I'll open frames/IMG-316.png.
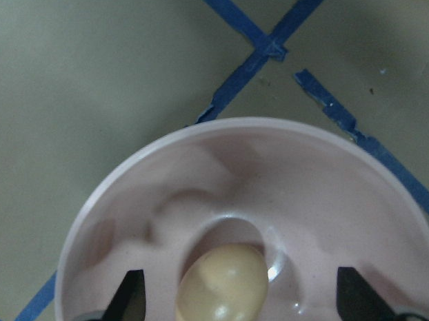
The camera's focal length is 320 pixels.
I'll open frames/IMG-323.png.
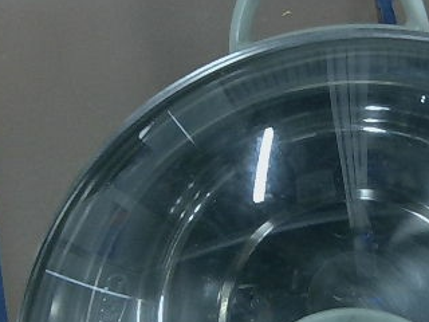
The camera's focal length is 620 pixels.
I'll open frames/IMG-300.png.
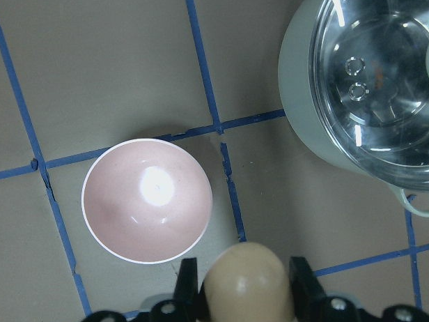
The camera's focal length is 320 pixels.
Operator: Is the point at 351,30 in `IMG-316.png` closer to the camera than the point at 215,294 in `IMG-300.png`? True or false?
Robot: false
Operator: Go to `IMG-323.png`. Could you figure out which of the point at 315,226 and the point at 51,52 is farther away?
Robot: the point at 51,52
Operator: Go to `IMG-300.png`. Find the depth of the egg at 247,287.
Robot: around 136 millimetres
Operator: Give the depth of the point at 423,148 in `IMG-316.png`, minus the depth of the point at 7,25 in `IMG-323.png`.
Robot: -197 millimetres
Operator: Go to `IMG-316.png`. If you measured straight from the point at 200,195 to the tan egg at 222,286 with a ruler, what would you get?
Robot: around 48 millimetres
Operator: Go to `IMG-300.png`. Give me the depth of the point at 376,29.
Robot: around 367 millimetres
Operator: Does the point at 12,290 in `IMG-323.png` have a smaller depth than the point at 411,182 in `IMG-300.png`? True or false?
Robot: false
